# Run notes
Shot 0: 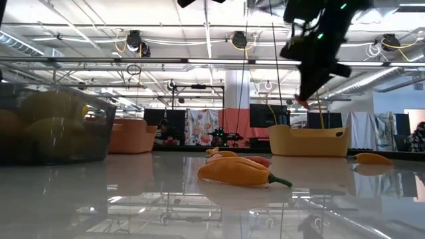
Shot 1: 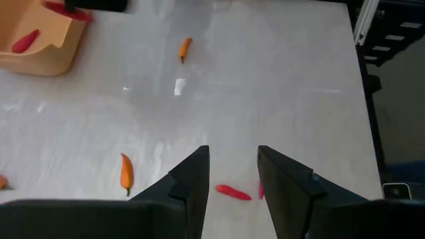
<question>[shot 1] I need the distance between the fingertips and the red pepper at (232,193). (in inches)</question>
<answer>The red pepper at (232,193) sits 9.2 in from the gripper's fingertips.</answer>
